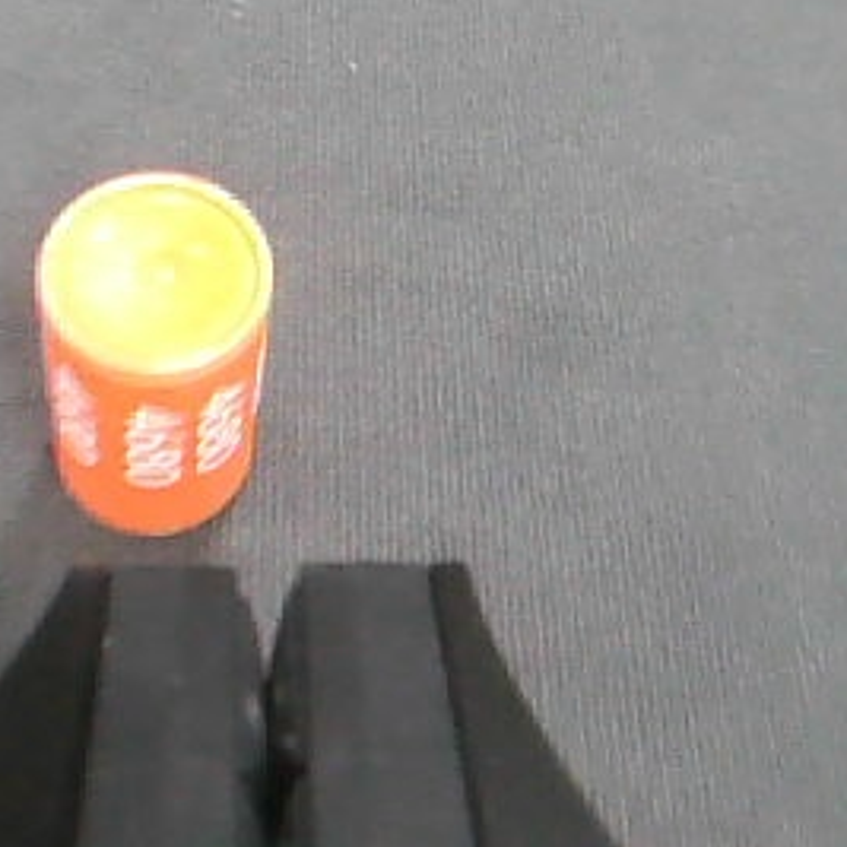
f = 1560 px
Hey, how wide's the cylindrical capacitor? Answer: 4.4cm
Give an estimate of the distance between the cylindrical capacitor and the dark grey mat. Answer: 24.5cm
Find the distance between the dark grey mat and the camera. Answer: 44.6cm
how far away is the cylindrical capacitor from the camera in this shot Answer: 29.2cm
